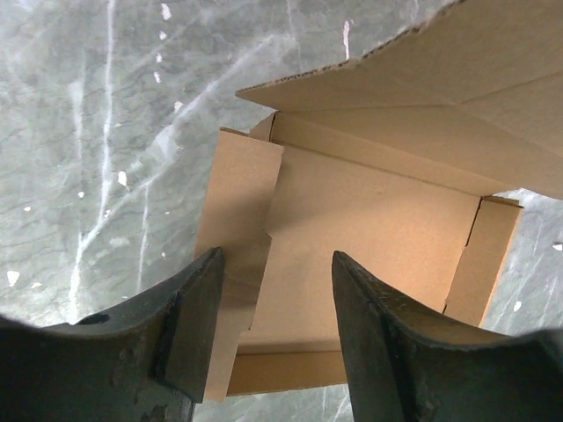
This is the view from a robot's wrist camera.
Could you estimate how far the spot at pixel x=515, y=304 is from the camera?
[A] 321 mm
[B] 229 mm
[A] 321 mm

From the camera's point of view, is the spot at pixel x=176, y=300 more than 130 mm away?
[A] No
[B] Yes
[A] No

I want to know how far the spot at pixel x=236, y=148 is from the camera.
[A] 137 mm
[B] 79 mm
[A] 137 mm

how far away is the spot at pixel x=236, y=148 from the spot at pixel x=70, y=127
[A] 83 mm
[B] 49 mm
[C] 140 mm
[A] 83 mm

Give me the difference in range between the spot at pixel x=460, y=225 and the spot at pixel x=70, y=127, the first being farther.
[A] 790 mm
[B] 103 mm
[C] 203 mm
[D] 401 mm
[B] 103 mm

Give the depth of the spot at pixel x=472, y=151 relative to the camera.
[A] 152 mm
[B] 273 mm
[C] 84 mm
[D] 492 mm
[A] 152 mm

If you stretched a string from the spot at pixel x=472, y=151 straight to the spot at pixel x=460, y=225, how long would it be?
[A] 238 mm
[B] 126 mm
[B] 126 mm

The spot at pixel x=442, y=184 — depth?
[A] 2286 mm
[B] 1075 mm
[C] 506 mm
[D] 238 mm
[D] 238 mm

